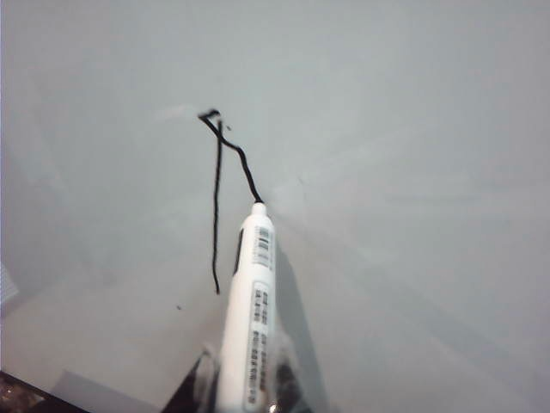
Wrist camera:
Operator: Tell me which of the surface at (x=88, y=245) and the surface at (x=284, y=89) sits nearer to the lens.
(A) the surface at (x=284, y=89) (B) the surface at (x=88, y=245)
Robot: (A)
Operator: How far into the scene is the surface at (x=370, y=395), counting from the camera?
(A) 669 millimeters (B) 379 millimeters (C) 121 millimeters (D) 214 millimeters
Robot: (D)
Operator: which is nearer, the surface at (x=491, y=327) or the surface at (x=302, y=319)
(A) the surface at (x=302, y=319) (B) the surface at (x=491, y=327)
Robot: (B)
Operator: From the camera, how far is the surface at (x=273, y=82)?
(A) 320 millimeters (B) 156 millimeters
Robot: (B)
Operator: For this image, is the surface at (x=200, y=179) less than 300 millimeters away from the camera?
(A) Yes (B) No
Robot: (A)
